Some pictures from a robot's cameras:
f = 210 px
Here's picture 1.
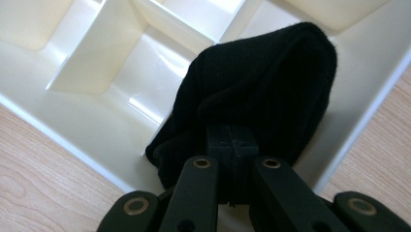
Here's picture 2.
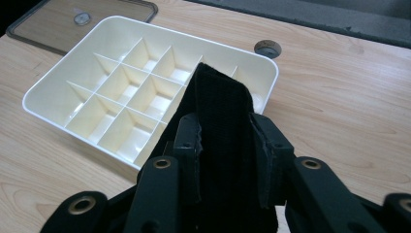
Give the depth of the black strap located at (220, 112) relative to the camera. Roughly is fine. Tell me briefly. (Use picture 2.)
Somewhere near 10 cm.
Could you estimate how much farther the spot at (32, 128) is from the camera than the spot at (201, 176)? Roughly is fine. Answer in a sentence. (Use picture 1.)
I'd say 9 cm.
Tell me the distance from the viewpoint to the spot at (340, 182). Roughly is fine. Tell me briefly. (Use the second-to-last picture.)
14 cm.
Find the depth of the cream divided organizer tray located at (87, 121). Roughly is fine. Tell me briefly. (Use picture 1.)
Roughly 10 cm.
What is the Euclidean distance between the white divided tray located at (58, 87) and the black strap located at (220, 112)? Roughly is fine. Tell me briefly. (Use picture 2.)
32 cm or so.
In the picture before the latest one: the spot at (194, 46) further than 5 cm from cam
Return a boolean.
true
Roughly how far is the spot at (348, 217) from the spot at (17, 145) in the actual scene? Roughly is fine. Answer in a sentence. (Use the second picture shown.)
I get 43 cm.
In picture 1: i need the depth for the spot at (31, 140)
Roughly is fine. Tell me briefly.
15 cm.
